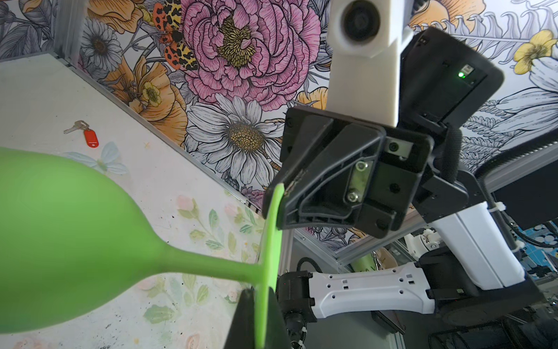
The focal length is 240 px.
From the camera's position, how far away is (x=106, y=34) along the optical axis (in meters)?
0.579

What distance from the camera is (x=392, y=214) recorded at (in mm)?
173

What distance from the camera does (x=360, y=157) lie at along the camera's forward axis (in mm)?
150

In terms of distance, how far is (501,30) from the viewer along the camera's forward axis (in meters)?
0.485

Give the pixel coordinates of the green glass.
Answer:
[21,239]

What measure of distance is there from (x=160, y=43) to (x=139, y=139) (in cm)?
23.5

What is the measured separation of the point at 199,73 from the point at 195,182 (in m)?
0.272

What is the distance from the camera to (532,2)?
46.0cm

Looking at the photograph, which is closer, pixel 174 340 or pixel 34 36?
pixel 174 340

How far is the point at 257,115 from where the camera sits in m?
0.641

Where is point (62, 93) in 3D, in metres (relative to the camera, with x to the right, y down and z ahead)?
(-0.509, -0.179, 0.509)

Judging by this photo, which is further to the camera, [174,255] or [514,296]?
[514,296]

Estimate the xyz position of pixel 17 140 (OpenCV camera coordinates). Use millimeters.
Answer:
(-491, -60, 400)

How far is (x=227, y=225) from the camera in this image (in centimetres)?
62.0

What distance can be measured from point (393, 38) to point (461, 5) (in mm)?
493

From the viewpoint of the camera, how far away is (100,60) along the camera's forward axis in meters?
0.617

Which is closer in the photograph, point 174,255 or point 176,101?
point 174,255

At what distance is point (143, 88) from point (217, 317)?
593 mm
